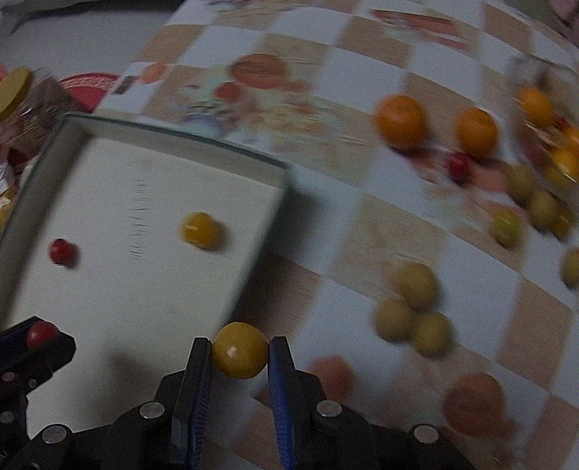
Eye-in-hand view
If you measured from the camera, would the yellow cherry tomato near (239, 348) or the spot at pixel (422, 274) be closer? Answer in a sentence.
Comparing how far the yellow cherry tomato near (239, 348) and the spot at pixel (422, 274) are from the camera, the nearer is the yellow cherry tomato near (239, 348).
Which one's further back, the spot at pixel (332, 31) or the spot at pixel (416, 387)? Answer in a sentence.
Of the two, the spot at pixel (332, 31) and the spot at pixel (416, 387), the farther is the spot at pixel (332, 31).
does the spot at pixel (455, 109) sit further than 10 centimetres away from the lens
Yes.
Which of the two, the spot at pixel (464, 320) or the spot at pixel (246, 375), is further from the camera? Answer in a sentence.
Of the spot at pixel (464, 320) and the spot at pixel (246, 375), the one farther from the camera is the spot at pixel (464, 320).
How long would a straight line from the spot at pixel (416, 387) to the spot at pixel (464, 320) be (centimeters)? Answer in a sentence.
A string stretched from the spot at pixel (416, 387) to the spot at pixel (464, 320) would measure 5.3 centimetres.
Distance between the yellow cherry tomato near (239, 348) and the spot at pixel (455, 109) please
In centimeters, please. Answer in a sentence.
From the yellow cherry tomato near (239, 348) to the spot at pixel (455, 109) it is 24.6 centimetres.
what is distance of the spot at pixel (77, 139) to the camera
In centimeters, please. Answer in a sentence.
Seen from the camera, the spot at pixel (77, 139) lies at a depth of 23.9 centimetres.
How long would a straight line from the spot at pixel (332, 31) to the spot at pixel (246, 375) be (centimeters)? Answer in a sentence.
The Euclidean distance from the spot at pixel (332, 31) to the spot at pixel (246, 375) measures 29.6 centimetres.
